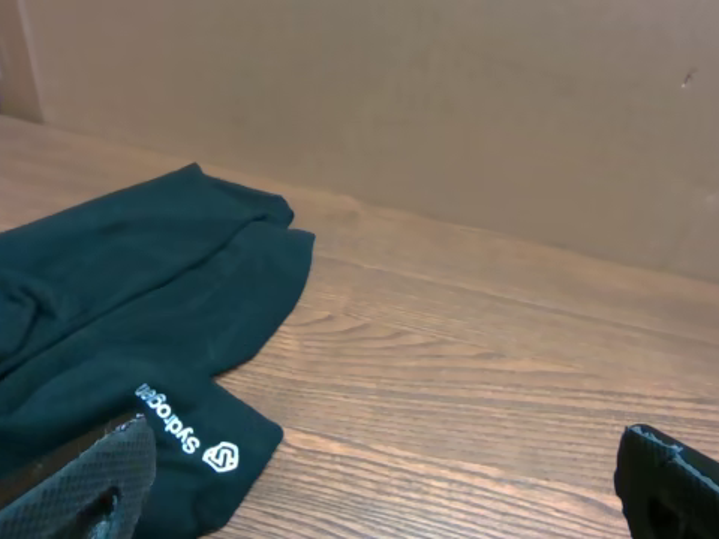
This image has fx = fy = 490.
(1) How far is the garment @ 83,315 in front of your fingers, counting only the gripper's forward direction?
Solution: Approx. 20.0 centimetres
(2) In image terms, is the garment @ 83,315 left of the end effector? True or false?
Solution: True
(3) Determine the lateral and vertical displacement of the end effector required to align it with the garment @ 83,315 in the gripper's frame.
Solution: Left by 20.1 centimetres, down by 9.3 centimetres
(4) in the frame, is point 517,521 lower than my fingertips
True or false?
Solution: True
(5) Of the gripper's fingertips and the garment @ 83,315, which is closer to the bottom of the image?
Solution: The gripper's fingertips
